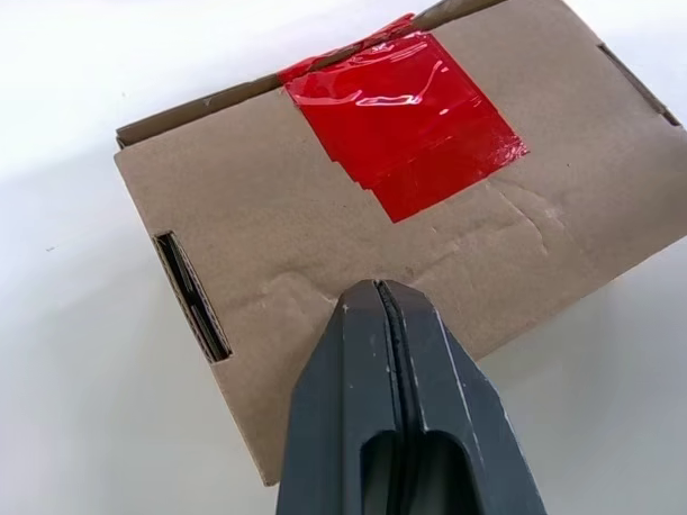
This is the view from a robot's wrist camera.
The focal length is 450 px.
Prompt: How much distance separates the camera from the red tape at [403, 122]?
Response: 12.3 centimetres

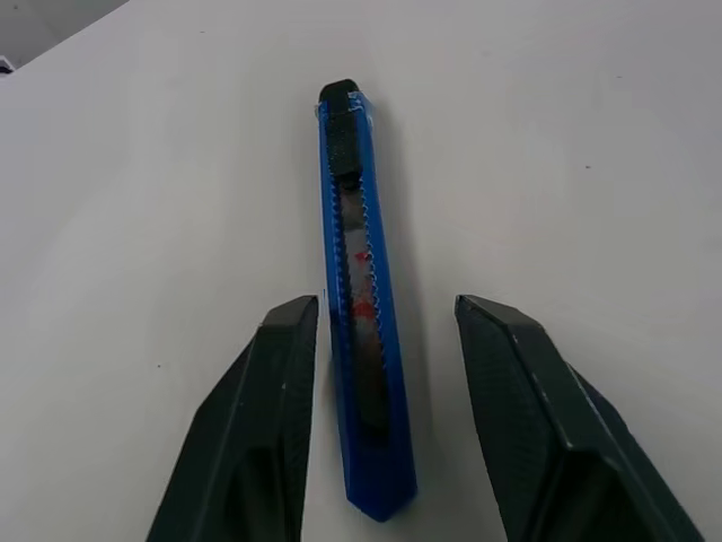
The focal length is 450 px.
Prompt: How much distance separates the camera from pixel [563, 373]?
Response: 6.7 centimetres

